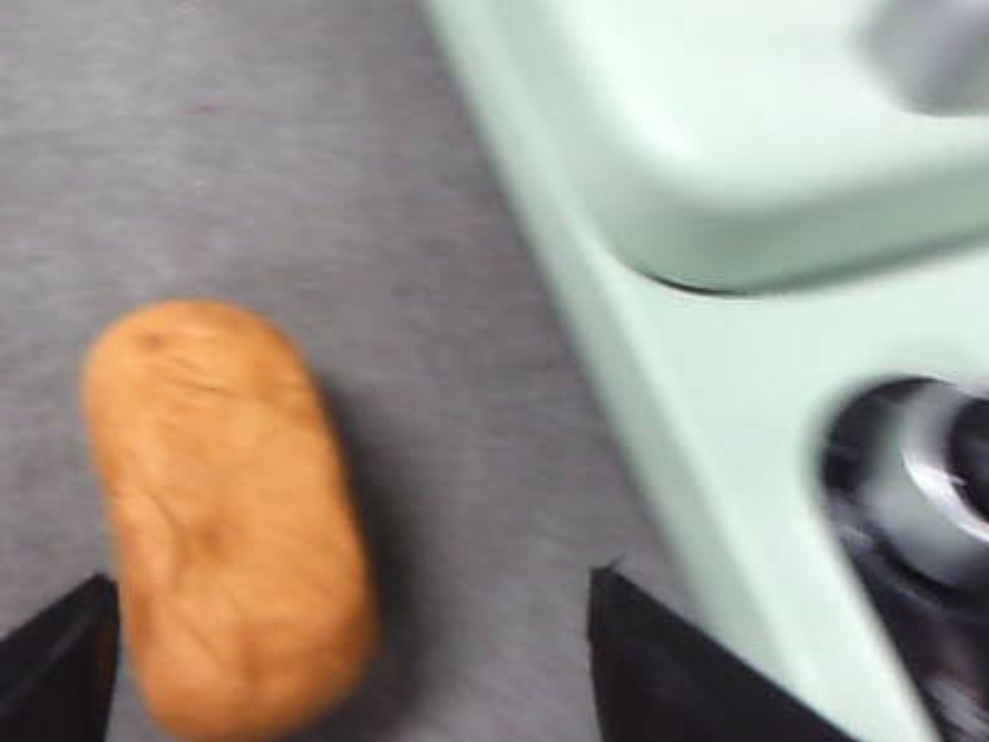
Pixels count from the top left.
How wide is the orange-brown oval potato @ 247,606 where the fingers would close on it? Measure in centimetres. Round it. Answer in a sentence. The real-world width of the orange-brown oval potato @ 247,606 is close to 4 centimetres.
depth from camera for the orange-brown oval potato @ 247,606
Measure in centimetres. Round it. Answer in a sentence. Along the camera's viewing axis, the orange-brown oval potato @ 247,606 is 20 centimetres out.
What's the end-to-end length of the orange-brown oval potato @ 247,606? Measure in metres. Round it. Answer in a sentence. The overall length of the orange-brown oval potato @ 247,606 works out to 0.09 metres.
